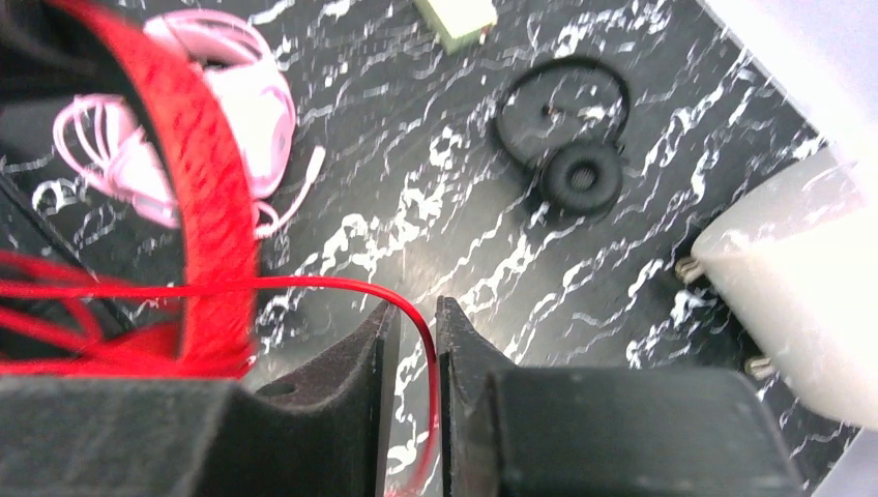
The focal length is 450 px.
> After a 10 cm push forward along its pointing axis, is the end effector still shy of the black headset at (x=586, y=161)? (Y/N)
Y.
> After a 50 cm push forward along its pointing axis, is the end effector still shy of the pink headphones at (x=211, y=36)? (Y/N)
N.
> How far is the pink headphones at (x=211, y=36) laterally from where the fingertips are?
Left: 19.3 cm.
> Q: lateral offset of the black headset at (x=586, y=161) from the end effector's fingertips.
Right: 14.5 cm.
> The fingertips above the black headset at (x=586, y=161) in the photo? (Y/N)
N.
